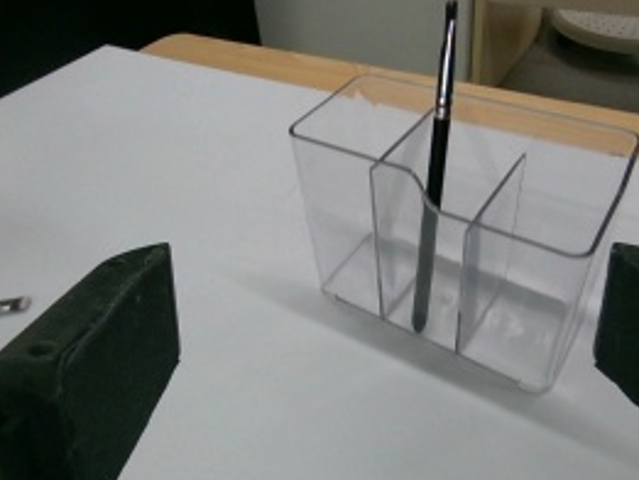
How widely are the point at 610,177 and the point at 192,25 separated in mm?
1576

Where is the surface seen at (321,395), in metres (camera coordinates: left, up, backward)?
(-0.001, -0.071, -0.244)

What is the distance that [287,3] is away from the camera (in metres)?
1.688

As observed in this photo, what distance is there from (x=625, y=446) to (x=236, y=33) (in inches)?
63.34

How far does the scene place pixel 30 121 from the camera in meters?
0.494

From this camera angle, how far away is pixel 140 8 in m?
1.513

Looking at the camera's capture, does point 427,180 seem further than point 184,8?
No

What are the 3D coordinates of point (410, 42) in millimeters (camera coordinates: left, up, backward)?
(-265, 575, -1537)

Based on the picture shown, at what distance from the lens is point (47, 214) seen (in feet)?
1.249

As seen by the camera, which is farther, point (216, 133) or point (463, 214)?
point (216, 133)

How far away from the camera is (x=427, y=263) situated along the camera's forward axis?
22.1 centimetres

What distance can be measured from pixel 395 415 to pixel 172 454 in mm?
98

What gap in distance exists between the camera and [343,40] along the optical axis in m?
1.660

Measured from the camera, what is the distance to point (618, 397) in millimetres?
223

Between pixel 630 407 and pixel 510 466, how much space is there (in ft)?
0.195

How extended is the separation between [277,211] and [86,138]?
213 mm

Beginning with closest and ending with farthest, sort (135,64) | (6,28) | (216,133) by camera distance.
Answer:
(216,133)
(135,64)
(6,28)

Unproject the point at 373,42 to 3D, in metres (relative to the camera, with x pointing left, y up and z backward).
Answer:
(-0.165, 0.598, -1.605)

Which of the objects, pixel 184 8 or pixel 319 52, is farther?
pixel 319 52

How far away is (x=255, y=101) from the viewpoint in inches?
18.42

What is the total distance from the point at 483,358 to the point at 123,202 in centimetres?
26.7

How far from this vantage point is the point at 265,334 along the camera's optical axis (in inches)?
10.81

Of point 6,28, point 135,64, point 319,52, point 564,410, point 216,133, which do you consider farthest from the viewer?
point 319,52
